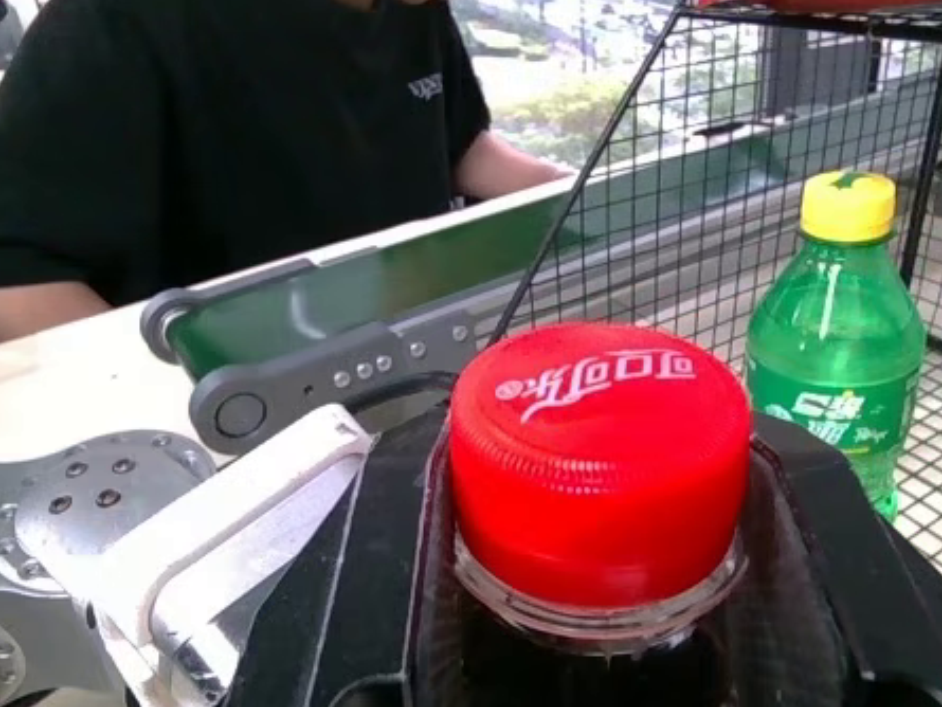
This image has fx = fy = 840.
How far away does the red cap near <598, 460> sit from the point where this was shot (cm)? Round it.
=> 7 centimeters
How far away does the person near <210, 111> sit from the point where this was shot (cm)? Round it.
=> 69 centimeters
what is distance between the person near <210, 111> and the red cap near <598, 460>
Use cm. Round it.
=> 71 centimeters
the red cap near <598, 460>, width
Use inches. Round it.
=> 1 inch
